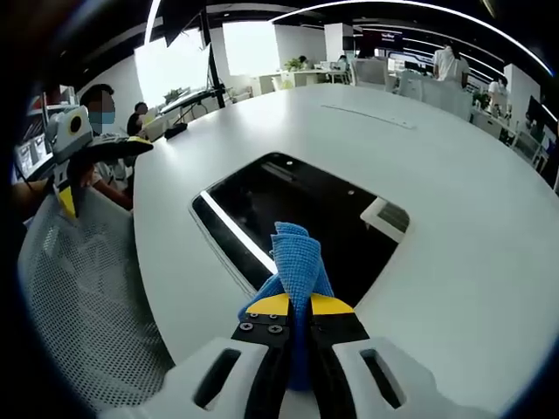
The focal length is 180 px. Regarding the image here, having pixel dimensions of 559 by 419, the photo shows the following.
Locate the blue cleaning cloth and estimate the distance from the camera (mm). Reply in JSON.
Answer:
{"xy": [295, 262], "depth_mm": 102}

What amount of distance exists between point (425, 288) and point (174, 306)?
0.740 feet

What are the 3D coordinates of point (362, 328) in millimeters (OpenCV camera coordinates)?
(32, 50, 63)

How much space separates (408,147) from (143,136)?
3.47 m

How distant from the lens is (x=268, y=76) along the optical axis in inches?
144.70

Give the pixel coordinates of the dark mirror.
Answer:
(306, 205)

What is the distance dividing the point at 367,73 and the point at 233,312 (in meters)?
2.24

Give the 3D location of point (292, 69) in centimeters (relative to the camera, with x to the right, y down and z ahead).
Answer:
(5.5, -334.4, 335.2)

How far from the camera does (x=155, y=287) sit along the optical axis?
146 millimetres

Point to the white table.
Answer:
(463, 201)

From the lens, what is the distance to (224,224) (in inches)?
7.51

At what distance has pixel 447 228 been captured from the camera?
0.15 metres

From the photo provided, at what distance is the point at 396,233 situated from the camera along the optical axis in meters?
0.15

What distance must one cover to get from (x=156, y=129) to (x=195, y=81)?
1.82 m

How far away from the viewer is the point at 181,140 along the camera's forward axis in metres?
0.47

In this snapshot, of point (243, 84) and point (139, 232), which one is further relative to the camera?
point (243, 84)

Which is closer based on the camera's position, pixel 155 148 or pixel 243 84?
pixel 155 148

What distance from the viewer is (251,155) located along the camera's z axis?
0.30 metres

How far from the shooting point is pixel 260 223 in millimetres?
184

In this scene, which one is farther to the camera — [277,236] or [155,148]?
[155,148]
